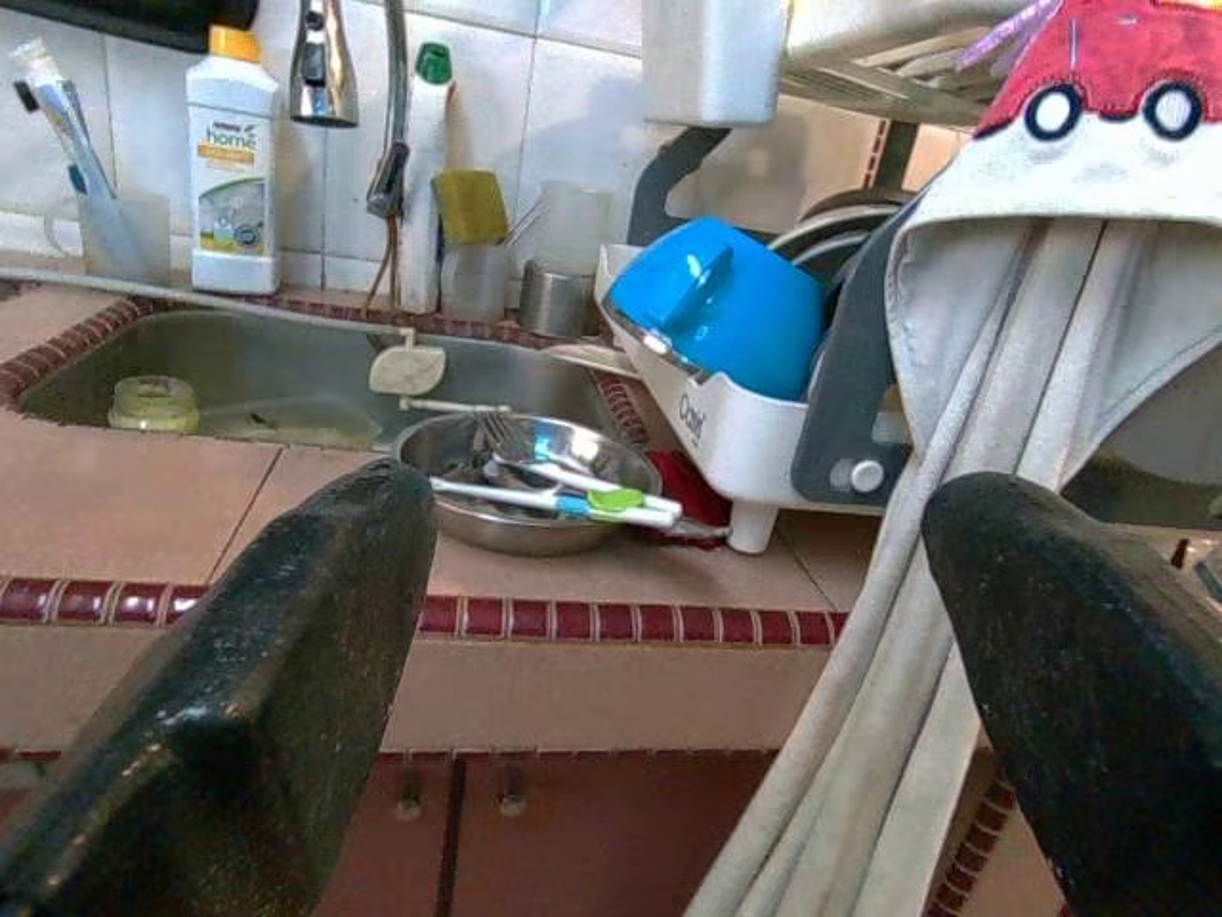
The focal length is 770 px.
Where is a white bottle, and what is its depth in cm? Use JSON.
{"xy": [231, 90], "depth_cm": 65.8}
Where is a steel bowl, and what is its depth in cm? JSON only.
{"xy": [447, 447], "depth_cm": 44.0}
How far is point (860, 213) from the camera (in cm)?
53.2
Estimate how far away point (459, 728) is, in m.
0.343
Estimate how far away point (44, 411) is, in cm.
49.2
